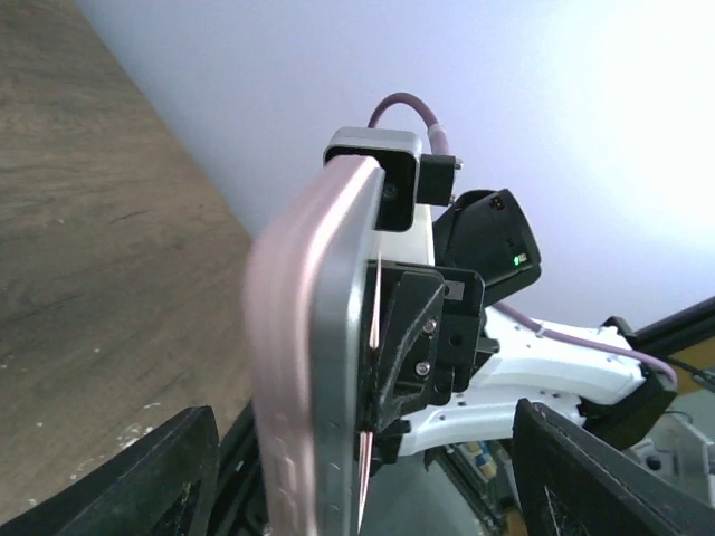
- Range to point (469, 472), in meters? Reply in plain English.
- Point (469, 472) sits about 0.937 m away.
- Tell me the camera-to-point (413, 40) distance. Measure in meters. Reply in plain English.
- Looks like 0.622 m.
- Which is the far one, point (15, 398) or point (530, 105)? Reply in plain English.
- point (530, 105)
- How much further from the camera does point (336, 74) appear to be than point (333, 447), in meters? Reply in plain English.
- Roughly 0.568 m.
